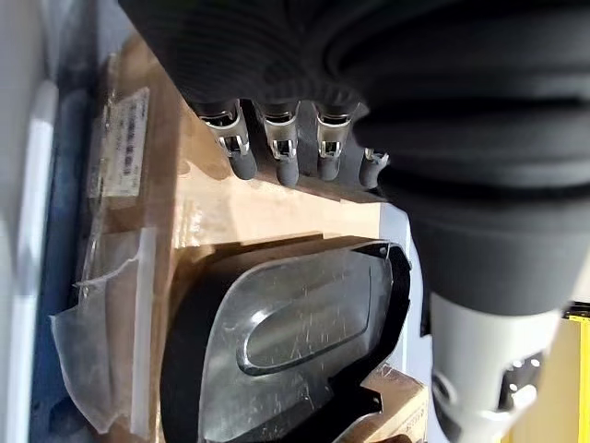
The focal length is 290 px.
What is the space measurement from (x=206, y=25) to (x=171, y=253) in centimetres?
13.5

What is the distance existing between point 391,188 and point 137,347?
0.607 feet

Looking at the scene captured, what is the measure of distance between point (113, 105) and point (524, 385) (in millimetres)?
309

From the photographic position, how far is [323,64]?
6.3 centimetres

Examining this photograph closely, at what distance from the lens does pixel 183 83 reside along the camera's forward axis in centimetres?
8.6

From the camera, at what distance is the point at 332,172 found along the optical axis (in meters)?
0.178

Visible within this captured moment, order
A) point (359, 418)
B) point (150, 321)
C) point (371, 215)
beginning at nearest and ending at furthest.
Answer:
1. point (150, 321)
2. point (359, 418)
3. point (371, 215)

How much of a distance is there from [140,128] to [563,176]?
237mm

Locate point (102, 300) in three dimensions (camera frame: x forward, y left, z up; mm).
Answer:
(206, 142, -44)

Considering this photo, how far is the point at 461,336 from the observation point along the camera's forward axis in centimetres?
6.4

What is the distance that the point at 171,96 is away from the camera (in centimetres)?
18.4

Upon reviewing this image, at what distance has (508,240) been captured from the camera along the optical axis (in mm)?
49

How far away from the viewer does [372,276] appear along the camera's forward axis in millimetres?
358

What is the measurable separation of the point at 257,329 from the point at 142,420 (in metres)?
0.084

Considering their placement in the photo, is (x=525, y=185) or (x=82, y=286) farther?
(x=82, y=286)

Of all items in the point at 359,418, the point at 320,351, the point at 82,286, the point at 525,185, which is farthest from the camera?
the point at 320,351

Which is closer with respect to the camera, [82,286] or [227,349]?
[227,349]

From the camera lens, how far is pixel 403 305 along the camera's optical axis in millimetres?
399

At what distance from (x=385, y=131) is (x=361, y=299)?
0.977 ft

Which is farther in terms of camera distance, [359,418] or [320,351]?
[320,351]

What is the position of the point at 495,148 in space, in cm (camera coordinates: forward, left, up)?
(4.4, -3.0, 1.4)

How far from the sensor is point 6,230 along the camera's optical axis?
0.647ft

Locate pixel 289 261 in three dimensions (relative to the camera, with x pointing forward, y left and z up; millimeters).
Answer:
(171, 7, -14)
